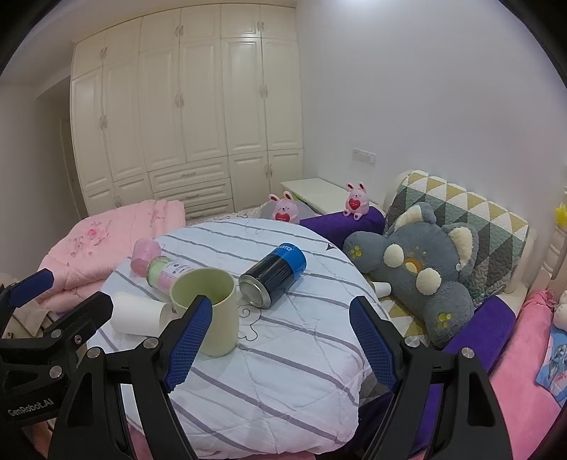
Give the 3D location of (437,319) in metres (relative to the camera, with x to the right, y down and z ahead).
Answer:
(0.478, 0.234, 0.505)

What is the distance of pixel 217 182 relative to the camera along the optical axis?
79.39 inches

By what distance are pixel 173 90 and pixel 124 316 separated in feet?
6.72

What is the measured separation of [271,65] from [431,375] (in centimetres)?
237.6

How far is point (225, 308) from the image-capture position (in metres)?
0.22

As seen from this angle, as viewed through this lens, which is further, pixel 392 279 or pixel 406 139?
pixel 406 139

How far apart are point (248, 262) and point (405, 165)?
1.08 metres

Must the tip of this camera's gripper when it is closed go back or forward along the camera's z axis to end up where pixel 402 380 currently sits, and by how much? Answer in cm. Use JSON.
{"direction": "back", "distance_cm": 7.3}

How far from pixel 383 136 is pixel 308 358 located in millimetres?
1326

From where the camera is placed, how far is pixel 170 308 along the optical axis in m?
0.30

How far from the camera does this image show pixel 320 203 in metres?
1.41

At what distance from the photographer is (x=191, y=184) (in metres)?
1.93

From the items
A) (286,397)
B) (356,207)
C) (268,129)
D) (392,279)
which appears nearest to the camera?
(286,397)

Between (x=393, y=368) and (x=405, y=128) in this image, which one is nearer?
(x=393, y=368)

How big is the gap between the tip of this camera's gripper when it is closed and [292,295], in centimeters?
23.0

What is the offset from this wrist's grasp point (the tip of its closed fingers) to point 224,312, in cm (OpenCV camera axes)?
(-6.0, 3.8, 9.1)

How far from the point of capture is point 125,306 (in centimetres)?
24.8

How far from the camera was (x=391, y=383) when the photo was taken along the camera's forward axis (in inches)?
2.37

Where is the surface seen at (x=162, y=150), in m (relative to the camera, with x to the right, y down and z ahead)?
(-1.076, -0.846, 1.684)

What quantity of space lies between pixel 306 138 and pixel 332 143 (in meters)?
0.49

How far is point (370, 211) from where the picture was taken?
0.97 m

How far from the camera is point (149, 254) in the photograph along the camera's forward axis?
0.41 metres

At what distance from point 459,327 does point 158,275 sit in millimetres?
729

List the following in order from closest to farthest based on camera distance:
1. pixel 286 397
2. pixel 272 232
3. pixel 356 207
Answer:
pixel 286 397
pixel 272 232
pixel 356 207

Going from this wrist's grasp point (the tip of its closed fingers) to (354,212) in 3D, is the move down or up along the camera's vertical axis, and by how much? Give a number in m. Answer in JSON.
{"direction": "up", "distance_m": 0.173}

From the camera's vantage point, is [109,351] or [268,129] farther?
[268,129]

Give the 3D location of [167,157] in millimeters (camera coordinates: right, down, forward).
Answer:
(-1044, -793, 1730)
